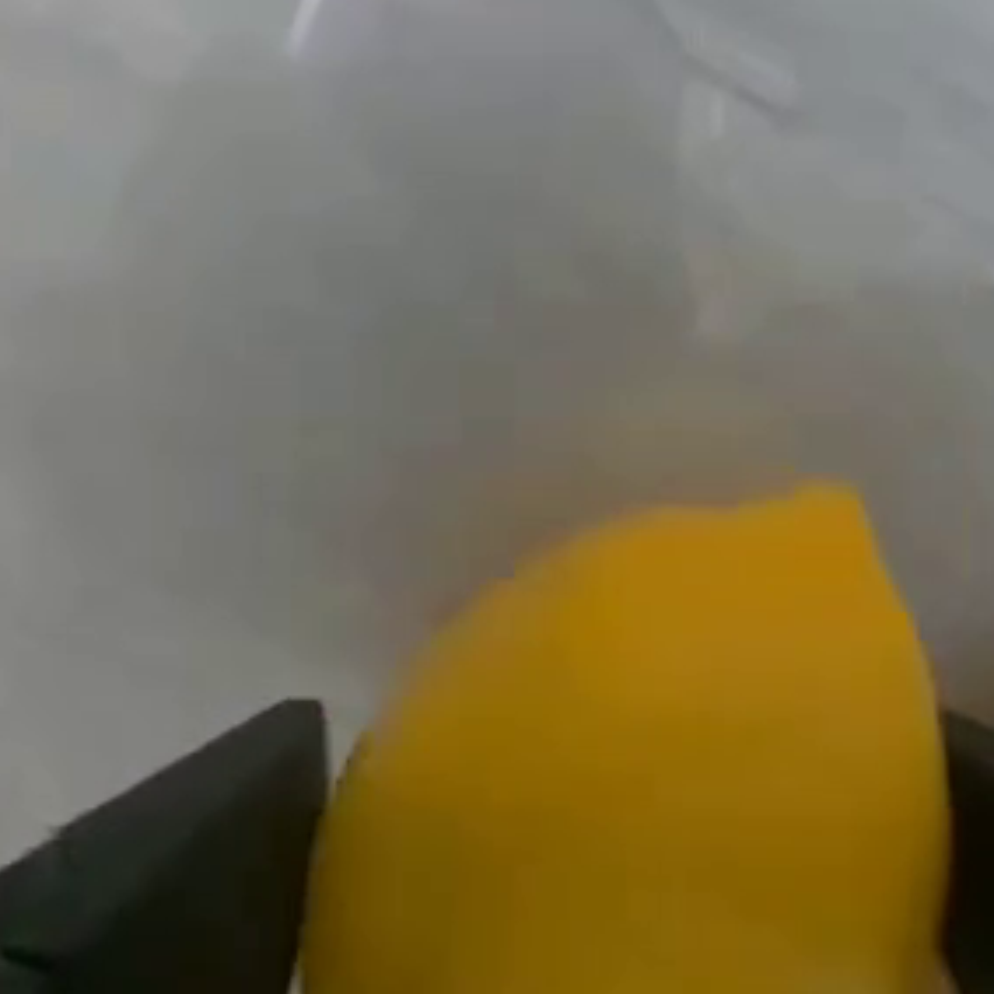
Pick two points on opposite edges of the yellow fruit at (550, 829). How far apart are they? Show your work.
Physical size ≈ 5.1 cm
Edges: (323, 829), (946, 829)
Size in the image = 946 - 323 = 623 px
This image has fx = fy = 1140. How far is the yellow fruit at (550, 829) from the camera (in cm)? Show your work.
Depth = focal length · physical size / size in the image = 1140 · 5.1 / 623 = 9.3 cm
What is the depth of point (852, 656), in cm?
9.1
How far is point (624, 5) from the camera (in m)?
0.106
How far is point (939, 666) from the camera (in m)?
0.132
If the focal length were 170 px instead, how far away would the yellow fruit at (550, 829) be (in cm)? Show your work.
Depth = focal length · physical size / size in the image = 170 · 5.1 / 623 = 1.4 cm
